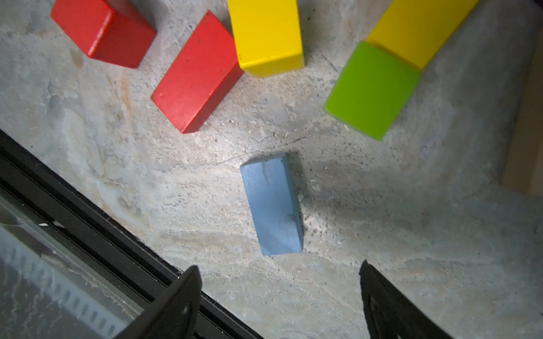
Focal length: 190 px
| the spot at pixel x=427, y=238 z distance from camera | 125 millimeters. |
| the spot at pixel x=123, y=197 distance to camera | 159 millimeters. |
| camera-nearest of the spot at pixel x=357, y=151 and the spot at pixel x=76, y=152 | The spot at pixel x=357, y=151. |
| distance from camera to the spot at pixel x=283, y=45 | 87 millimeters. |
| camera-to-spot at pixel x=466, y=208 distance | 117 millimeters. |
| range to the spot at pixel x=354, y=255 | 136 millimeters. |
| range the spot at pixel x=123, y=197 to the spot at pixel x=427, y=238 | 230 millimeters. |
